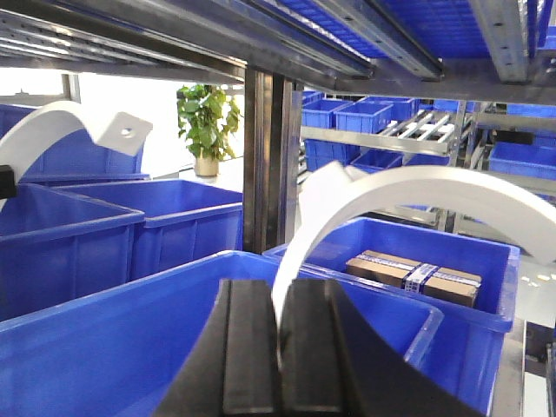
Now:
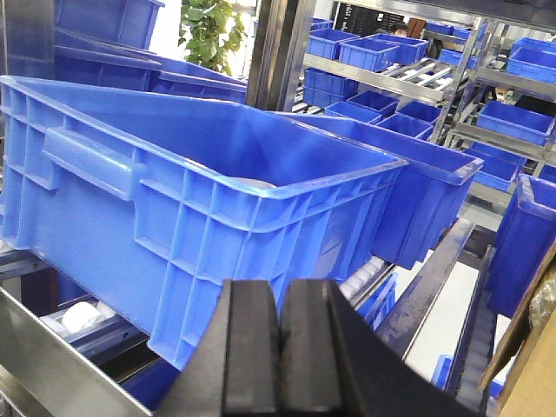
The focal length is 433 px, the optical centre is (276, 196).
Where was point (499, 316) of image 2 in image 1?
out of view
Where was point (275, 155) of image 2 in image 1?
hidden
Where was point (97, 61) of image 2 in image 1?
[71, 235]
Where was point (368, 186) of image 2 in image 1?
hidden
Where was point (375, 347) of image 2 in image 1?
on the gripper
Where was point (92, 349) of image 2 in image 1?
out of view
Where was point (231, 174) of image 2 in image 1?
hidden
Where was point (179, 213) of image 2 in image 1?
out of view
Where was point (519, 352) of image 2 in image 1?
out of view
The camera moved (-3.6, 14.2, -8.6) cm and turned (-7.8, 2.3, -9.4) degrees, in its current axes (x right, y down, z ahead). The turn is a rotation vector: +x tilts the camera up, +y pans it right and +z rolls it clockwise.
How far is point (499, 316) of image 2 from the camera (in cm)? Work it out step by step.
In image 1: out of view, so can't triangulate
Depth by eye ≈ 63.9 cm
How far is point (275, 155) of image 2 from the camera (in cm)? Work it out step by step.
In image 1: hidden, so can't triangulate
Depth by eye ≈ 75.0 cm
